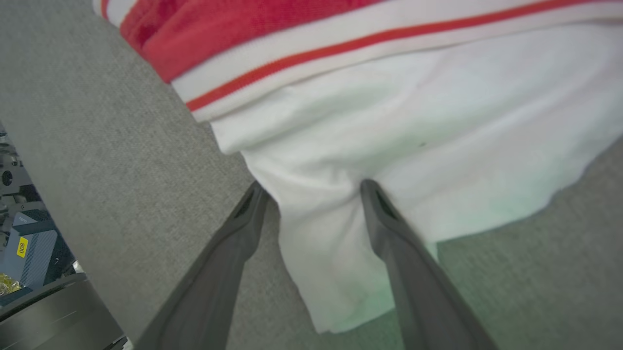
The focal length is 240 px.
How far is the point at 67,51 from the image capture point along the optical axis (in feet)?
0.383

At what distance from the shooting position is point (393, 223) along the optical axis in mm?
80

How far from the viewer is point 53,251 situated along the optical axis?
0.296m

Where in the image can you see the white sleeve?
[413,146]

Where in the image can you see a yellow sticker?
(22, 247)
